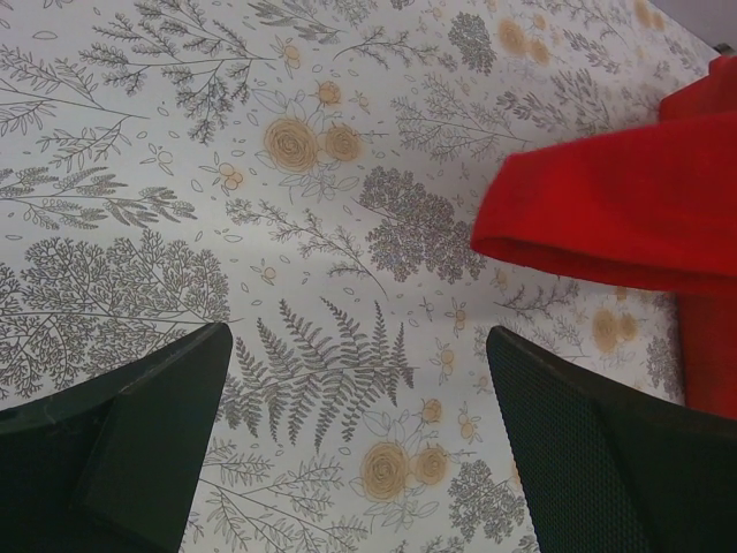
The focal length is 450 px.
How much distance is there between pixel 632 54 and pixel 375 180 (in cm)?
46.0

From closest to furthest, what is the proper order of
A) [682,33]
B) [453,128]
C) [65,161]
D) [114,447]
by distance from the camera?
[114,447]
[65,161]
[453,128]
[682,33]

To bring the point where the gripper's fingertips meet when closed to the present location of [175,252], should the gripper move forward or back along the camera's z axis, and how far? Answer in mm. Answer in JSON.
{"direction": "forward", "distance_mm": 118}

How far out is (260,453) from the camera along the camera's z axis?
27.6cm

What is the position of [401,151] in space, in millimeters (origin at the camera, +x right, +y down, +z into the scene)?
(34, -104, 363)

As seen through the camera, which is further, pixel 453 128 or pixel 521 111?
pixel 521 111

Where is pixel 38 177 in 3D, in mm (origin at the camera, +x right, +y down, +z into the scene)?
(-171, -55, 238)

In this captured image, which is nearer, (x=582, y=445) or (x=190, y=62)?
(x=582, y=445)

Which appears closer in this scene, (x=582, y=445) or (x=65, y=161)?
(x=582, y=445)

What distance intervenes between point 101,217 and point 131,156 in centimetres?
4.1

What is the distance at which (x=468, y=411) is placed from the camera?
1.179 ft

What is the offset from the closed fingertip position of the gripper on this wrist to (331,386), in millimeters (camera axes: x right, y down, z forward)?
(-18, 53, 155)

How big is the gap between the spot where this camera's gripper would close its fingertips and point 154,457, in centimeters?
7.1

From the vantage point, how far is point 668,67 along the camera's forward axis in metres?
0.62

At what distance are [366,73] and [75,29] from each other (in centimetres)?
19.8

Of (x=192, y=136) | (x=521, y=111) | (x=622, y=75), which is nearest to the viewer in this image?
(x=192, y=136)

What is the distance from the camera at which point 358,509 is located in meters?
0.30

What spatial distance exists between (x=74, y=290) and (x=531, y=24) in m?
0.49

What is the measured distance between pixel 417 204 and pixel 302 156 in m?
0.10

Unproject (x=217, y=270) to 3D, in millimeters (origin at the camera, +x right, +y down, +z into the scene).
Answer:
(-88, -7, 278)

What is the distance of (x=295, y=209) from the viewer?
31.0cm

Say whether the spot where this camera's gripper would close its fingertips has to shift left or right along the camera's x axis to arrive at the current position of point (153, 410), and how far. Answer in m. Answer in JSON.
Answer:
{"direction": "left", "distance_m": 0.043}

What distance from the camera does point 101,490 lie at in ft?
0.25

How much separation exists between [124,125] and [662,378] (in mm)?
573

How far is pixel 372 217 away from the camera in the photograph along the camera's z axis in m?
0.34

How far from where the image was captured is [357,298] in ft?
1.06

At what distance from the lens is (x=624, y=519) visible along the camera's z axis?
0.237ft
